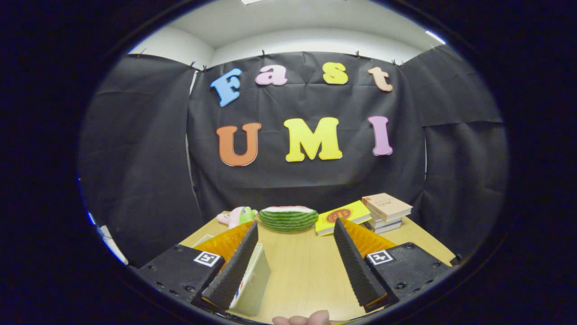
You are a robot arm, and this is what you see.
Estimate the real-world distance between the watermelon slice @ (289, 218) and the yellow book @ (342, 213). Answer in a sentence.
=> The watermelon slice @ (289, 218) and the yellow book @ (342, 213) sit about 24.8 centimetres from each other.
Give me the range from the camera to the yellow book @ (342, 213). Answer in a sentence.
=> The range from the camera to the yellow book @ (342, 213) is 61.4 centimetres.
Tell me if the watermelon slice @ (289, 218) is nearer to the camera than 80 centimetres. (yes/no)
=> yes
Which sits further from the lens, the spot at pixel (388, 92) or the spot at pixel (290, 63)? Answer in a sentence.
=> When the spot at pixel (290, 63) and the spot at pixel (388, 92) are compared by camera distance, the farther is the spot at pixel (290, 63).
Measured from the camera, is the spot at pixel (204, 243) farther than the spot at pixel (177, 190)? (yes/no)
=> no
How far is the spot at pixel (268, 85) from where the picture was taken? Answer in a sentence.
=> The distance between the lens and the spot at pixel (268, 85) is 83.7 centimetres.
